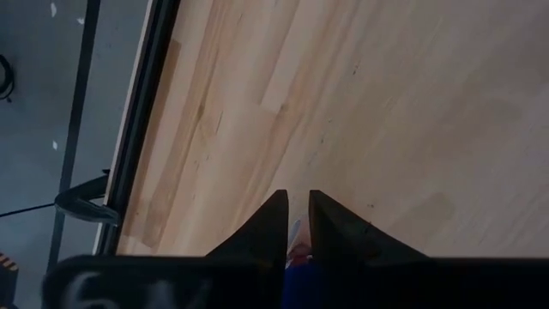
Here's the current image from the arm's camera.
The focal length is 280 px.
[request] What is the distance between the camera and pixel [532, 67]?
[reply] It's 12.0cm away.
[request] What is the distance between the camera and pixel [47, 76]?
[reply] It's 139.4cm away.
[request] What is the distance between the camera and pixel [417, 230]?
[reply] It's 15.0cm away.
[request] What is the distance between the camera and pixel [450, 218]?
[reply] It's 14.4cm away.
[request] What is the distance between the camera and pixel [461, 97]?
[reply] It's 13.0cm away.
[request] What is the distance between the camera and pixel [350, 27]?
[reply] It's 26.6cm away.
